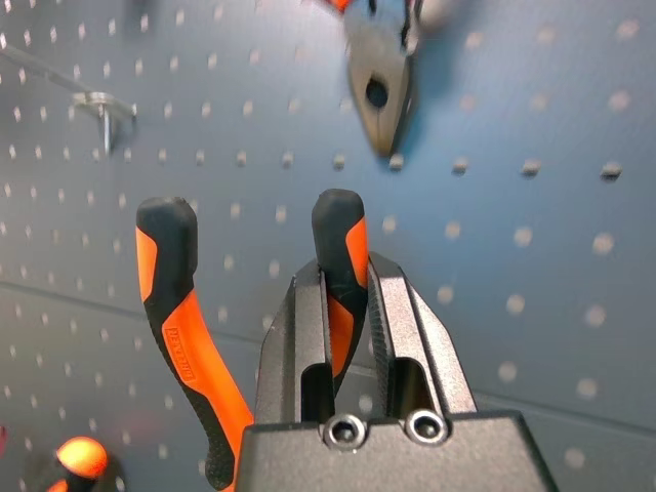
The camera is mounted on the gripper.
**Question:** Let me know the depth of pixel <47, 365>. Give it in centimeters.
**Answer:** Around 24.6 centimeters

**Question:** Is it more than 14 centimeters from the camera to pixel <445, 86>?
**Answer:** Yep

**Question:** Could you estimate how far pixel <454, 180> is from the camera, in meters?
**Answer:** Around 0.187 meters

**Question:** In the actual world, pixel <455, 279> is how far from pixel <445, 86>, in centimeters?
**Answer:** Around 9.3 centimeters

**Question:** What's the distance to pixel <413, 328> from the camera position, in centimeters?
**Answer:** Around 8.9 centimeters

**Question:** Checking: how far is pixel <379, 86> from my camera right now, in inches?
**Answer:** Around 7.8 inches

